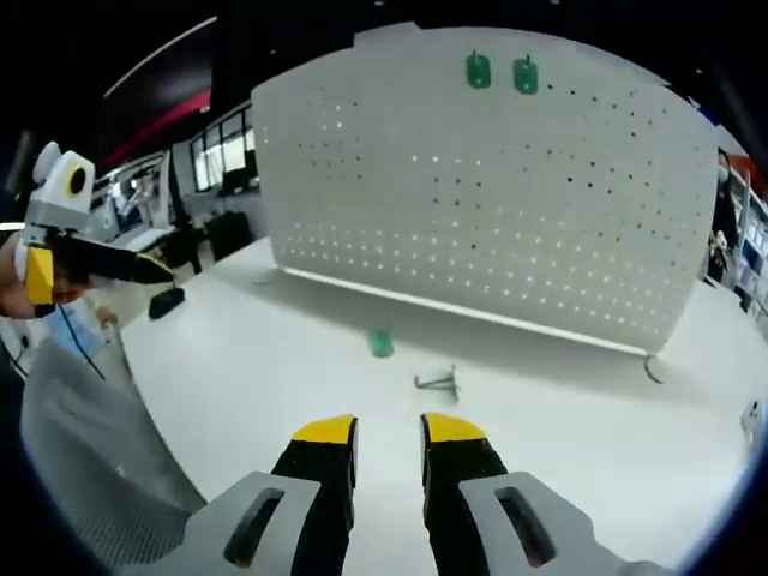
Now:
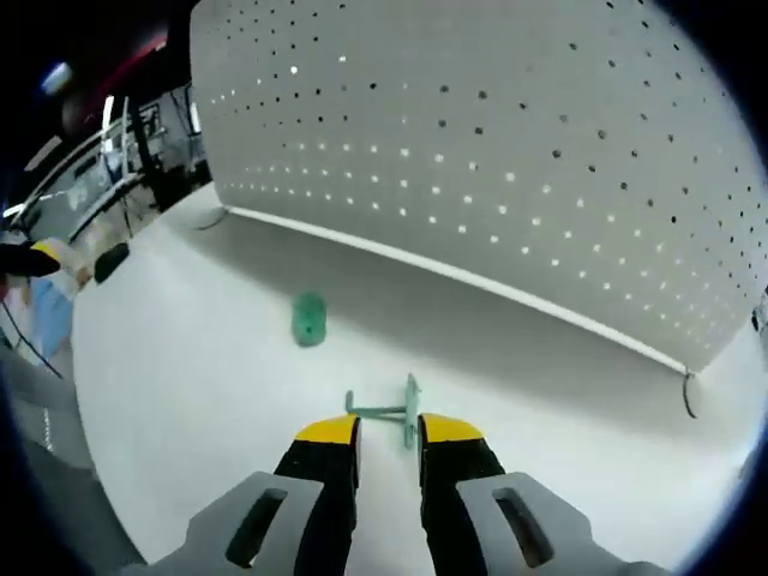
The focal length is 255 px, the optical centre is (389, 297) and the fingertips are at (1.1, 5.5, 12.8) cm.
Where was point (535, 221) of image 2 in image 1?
[510, 274]
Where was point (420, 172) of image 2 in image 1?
[430, 247]
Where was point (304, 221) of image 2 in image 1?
[347, 280]
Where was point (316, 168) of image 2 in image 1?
[356, 243]
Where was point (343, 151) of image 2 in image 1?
[378, 234]
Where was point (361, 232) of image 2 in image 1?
[393, 288]
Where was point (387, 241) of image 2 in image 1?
[411, 293]
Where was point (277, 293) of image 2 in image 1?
[348, 327]
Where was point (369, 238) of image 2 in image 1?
[399, 291]
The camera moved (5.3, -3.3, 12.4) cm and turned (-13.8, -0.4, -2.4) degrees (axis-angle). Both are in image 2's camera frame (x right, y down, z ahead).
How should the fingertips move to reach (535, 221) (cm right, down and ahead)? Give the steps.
In image 1: (510, 274)
Lens distortion: too large to triangulate
Depth by eye ~ 14.9 cm
Right of the camera ~ 10.1 cm
Down from the camera ~ -5.2 cm
From the fingertips = (right, down, depth) - fingertips = (10.1, -5.2, 14.9) - (1.1, 5.5, 12.8) = (9.0, -10.7, 2.1) cm
Between the fingers? no
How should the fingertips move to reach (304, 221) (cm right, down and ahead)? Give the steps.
In image 1: (347, 280)
Lens distortion: too large to triangulate
Depth by eye ~ 26.2 cm
Right of the camera ~ -9.4 cm
Down from the camera ~ -8.4 cm
From the fingertips = (right, down, depth) - fingertips = (-9.4, -8.4, 26.2) - (1.1, 5.5, 12.8) = (-10.5, -13.9, 13.4) cm
Between the fingers? no
